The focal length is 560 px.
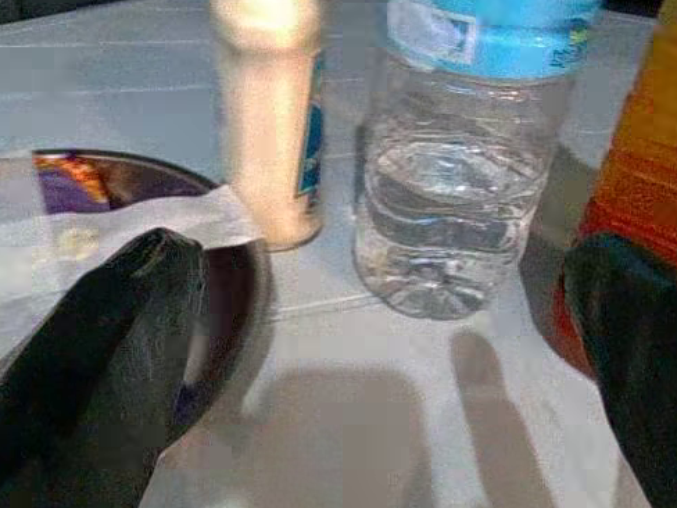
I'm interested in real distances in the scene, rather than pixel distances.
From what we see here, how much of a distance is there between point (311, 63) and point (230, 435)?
0.378ft

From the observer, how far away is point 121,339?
67 mm

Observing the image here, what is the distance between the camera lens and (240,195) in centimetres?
20.6

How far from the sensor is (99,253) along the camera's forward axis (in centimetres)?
17.0

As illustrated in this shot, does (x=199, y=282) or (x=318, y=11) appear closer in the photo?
(x=199, y=282)

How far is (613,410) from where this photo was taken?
0.09m

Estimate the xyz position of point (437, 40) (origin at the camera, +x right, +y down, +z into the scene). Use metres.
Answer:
(0.027, -0.057, 0.149)

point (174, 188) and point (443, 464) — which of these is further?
point (174, 188)

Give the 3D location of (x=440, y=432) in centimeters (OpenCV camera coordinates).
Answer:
(3.0, 5.2, 17.0)

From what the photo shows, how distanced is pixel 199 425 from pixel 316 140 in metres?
0.10

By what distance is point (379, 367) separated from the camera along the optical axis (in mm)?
188

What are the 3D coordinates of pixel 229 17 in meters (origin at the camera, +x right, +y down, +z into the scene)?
(-0.034, -0.074, 0.173)

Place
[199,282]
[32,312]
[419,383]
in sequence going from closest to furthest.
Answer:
[199,282]
[32,312]
[419,383]

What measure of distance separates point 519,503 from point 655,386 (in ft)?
0.30

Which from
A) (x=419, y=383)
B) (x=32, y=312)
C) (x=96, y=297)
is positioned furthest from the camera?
(x=419, y=383)

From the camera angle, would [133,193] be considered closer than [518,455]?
No

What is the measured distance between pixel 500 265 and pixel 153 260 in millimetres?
134

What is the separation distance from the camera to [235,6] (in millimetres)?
171

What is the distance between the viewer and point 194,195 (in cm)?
20.8

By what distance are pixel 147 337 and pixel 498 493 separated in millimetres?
120

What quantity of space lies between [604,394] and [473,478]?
0.08 metres

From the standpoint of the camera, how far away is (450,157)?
171 millimetres

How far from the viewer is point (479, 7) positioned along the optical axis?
5.35 inches
